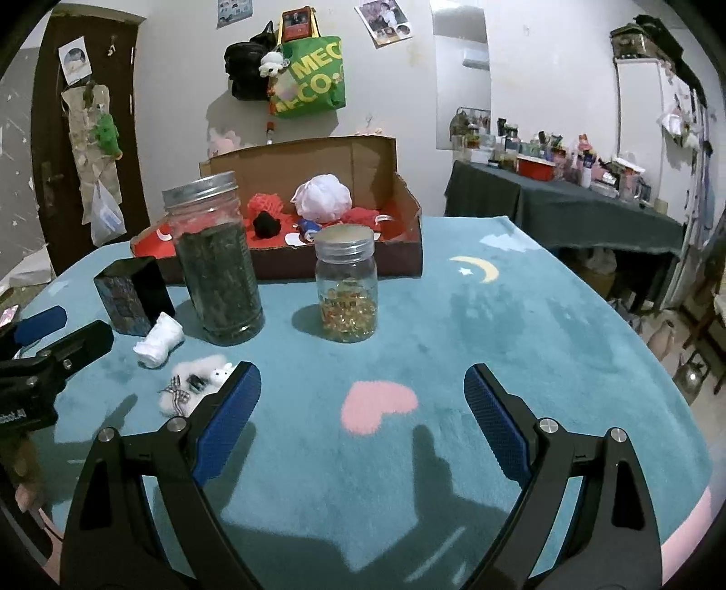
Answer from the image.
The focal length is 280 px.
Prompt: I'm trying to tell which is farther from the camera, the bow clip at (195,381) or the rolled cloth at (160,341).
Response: the rolled cloth

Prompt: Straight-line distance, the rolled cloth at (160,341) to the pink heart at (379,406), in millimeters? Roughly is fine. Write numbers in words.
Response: one hundred seventy-four millimetres

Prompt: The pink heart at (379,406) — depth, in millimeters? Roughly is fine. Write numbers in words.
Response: one hundred fifty-three millimetres

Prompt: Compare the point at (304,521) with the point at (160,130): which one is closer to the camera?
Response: the point at (304,521)

